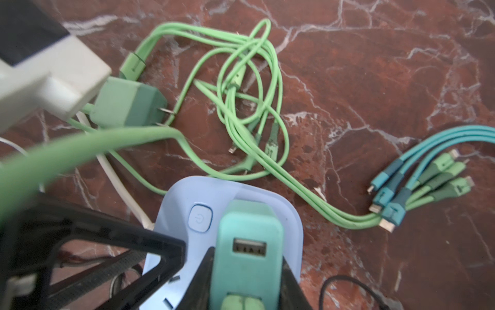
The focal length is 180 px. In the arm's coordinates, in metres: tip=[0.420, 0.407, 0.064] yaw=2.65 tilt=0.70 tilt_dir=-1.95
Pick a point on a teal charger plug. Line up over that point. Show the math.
Teal charger plug: pixel (249, 228)
Going straight down, the gripper lands at: (239, 256)
Gap right in the image ~ 0.008 m
Gap up in the image ~ 0.018 m
Image right, in the arm's axes = (cos(yaw), sin(yaw)) = (cos(2.65), sin(2.65)) = (-0.882, 0.472)
Image up, in the arm's axes = (-sin(yaw), cos(yaw)) = (-0.472, -0.882)
Move = gap right * image right + gap up * image up = 0.008 * (-0.882, 0.472) + 0.018 * (-0.472, -0.882) = (-0.016, -0.012) m
Target = tip + move = (0.420, 0.407) + (-0.016, -0.012) = (0.404, 0.395) m
Distance to move = sqrt((-0.016)**2 + (-0.012)**2) = 0.02000 m
Already lined up (within 0.02 m)? 0.02000 >= 0.02, so no
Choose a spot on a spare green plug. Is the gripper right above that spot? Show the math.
Spare green plug: pixel (125, 105)
Going straight down, the gripper lands at: (239, 256)
Gap right in the image ~ -0.094 m
Gap up in the image ~ 0.098 m
Image right, in the arm's axes = (cos(yaw), sin(yaw)) = (cos(2.65), sin(2.65)) = (-0.882, 0.472)
Image up, in the arm's axes = (-sin(yaw), cos(yaw)) = (-0.472, -0.882)
Move = gap right * image right + gap up * image up = -0.094 * (-0.882, 0.472) + 0.098 * (-0.472, -0.882) = (0.037, -0.131) m
Target = tip + move = (0.420, 0.407) + (0.037, -0.131) = (0.457, 0.276) m
Distance to move = sqrt(0.037**2 + (-0.131)**2) = 0.136 m
Lined up (within 0.02 m)? 0.136 >= 0.02, so no
